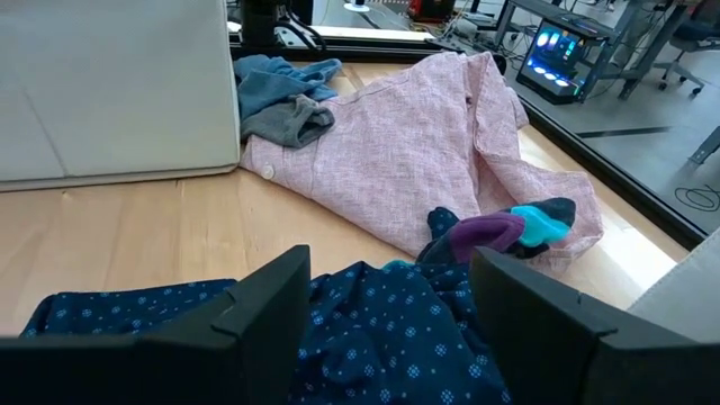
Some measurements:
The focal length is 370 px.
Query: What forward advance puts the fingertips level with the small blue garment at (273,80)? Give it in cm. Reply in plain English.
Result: Depth-wise, along the approach, the small blue garment at (273,80) lies in front of the fingers by 33.9 centimetres.
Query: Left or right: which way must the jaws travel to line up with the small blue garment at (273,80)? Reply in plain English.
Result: The side of the gripper that the small blue garment at (273,80) is on is the left.
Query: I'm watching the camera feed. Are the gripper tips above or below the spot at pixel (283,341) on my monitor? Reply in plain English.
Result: The gripper tips appear above the spot at pixel (283,341) in the photo.
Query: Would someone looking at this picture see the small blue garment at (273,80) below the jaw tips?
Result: No.
